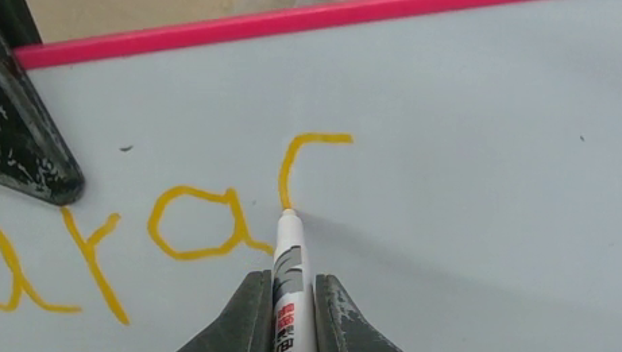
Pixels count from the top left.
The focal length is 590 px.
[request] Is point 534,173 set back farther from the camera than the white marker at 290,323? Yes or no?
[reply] Yes.
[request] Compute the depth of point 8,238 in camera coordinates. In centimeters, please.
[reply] 19.3 centimeters.
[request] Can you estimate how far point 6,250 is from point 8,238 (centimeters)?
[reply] 0.5 centimeters.
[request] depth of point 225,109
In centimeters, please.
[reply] 17.2 centimeters.
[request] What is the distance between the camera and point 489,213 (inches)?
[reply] 7.5 inches.
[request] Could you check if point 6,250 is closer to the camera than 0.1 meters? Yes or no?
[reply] No.
